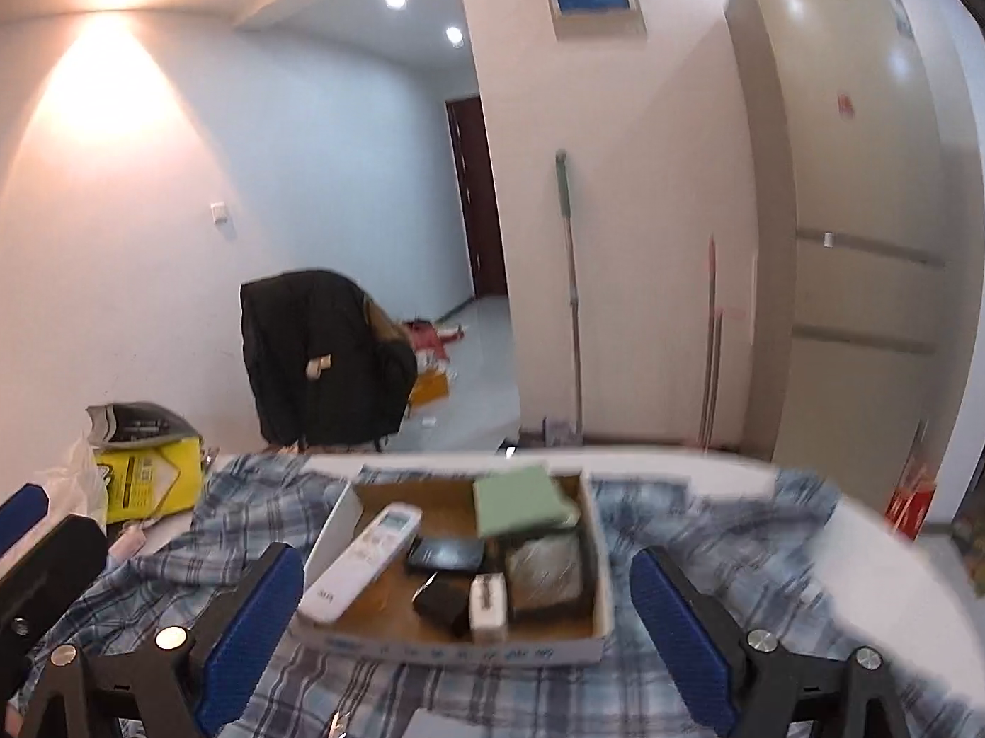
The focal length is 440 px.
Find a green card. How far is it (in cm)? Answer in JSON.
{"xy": [518, 500], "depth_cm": 35.5}
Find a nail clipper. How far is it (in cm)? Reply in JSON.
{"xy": [334, 734], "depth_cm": 23.6}
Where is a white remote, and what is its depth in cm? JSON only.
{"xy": [366, 564], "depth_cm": 34.2}
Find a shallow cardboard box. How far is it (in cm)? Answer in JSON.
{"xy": [465, 652], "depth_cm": 27.0}
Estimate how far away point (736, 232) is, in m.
1.151
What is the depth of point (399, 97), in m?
2.805
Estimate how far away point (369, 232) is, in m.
2.760
